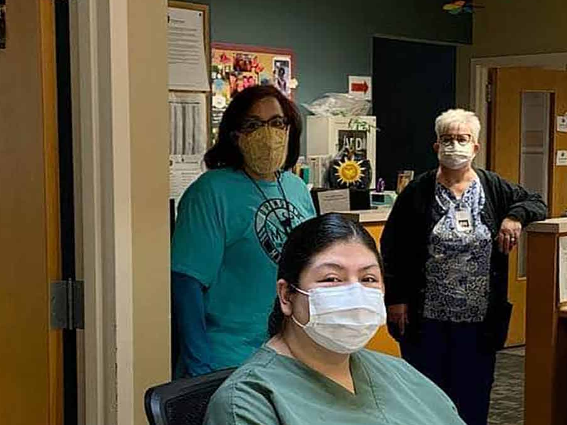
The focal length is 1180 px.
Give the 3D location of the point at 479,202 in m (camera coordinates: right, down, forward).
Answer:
(0.67, -0.03, 4.02)

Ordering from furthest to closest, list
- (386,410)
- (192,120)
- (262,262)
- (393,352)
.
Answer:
(393,352), (192,120), (262,262), (386,410)

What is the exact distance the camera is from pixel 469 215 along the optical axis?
13.0 feet

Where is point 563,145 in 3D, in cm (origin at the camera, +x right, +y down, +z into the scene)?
(200, -48, 844)

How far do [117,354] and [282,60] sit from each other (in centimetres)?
504

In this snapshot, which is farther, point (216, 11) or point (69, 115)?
point (216, 11)

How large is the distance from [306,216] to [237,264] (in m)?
0.31

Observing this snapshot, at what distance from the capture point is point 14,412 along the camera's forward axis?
263 centimetres

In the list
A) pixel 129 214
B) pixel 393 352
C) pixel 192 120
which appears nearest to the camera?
pixel 129 214

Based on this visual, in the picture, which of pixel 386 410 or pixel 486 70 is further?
pixel 486 70

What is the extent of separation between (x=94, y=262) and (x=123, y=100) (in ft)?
1.09

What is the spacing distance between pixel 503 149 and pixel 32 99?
6180 millimetres

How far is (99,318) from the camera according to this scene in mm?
2434

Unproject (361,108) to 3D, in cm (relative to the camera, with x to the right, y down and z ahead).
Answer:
(51, -67, 766)

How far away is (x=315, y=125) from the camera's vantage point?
7404 millimetres

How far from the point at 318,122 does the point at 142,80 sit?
4978mm

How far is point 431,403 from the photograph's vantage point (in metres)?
1.96

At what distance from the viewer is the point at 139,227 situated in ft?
8.05

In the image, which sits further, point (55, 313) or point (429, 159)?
point (429, 159)

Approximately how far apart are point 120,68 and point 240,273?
736 millimetres

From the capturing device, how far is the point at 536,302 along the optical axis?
14.6 feet

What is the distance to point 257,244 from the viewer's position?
9.80ft

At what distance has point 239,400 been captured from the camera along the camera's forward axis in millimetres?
1701
